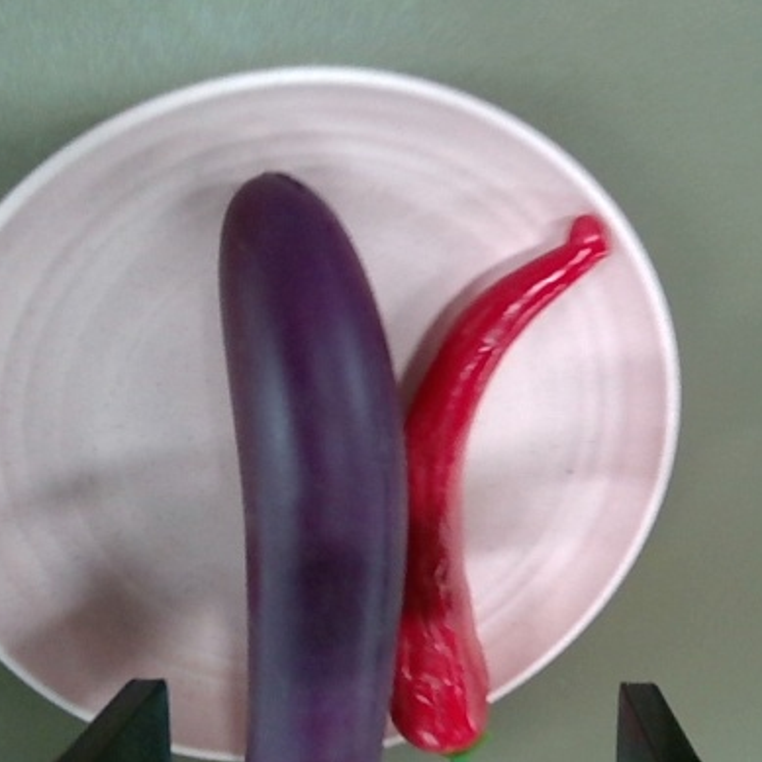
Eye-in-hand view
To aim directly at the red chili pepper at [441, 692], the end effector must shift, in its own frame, down.
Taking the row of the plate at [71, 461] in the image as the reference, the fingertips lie below it.
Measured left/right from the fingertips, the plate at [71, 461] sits 8.6 centimeters to the left.
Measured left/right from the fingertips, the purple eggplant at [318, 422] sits 1.5 centimeters to the left.
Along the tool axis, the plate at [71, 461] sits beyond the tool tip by 3.5 centimeters.
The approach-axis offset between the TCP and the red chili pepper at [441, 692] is 5.3 centimeters.
